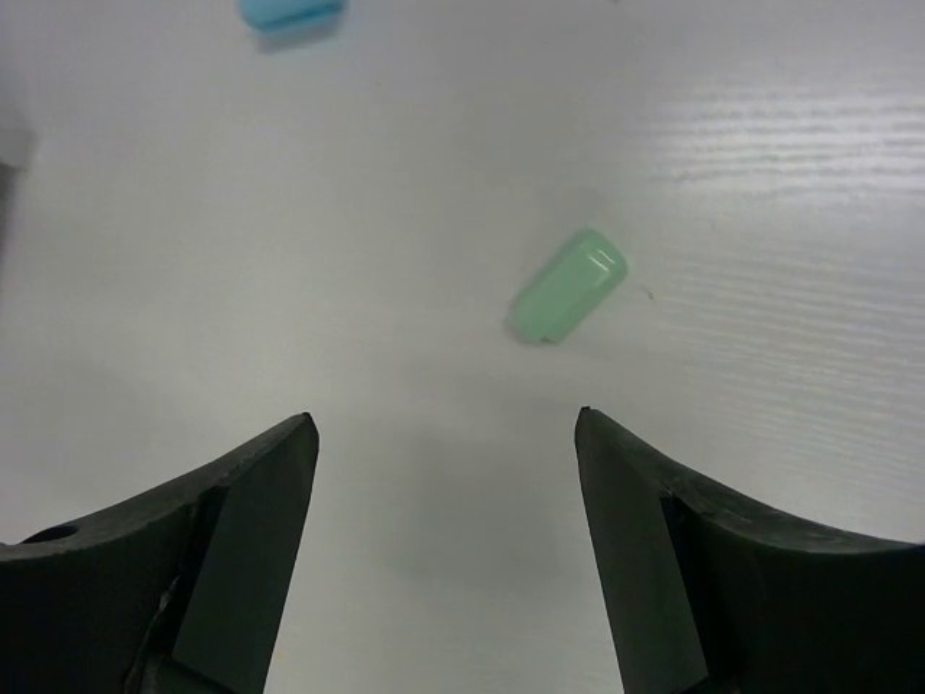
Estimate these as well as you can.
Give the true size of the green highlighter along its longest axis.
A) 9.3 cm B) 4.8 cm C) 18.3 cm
B) 4.8 cm
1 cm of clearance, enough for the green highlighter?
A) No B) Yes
A) No
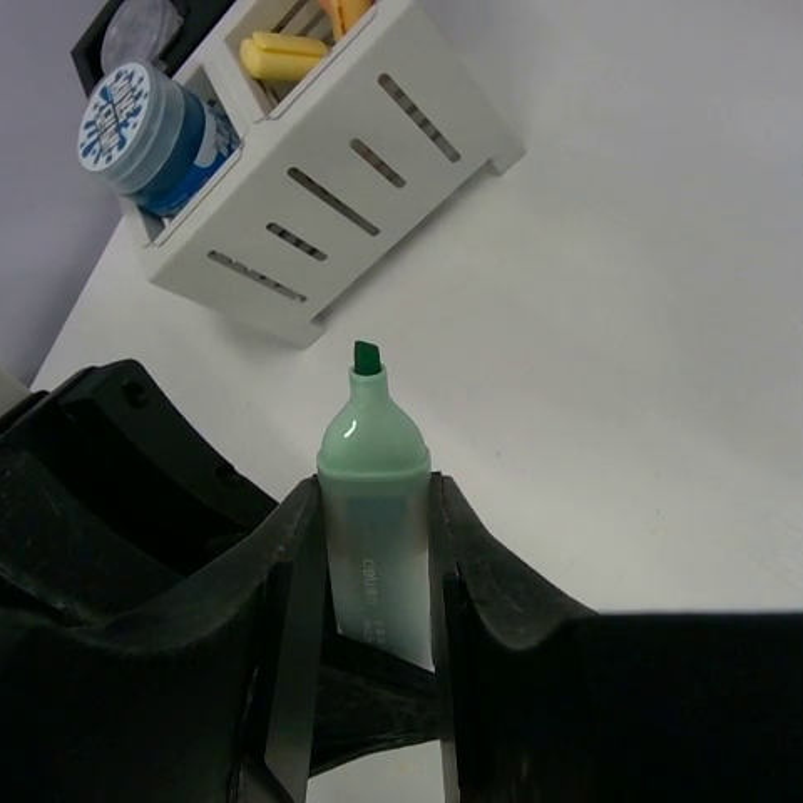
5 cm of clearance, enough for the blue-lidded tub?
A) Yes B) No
B) No
